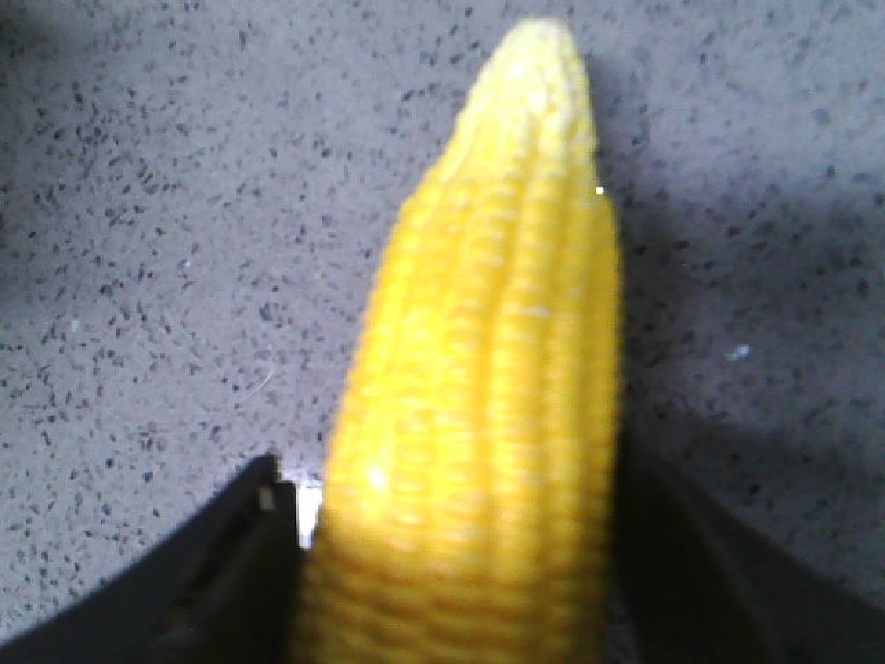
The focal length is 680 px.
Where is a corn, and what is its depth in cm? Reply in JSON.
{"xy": [459, 552], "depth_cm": 9.4}
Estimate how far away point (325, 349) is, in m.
0.151
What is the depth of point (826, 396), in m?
0.128
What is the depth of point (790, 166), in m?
0.136
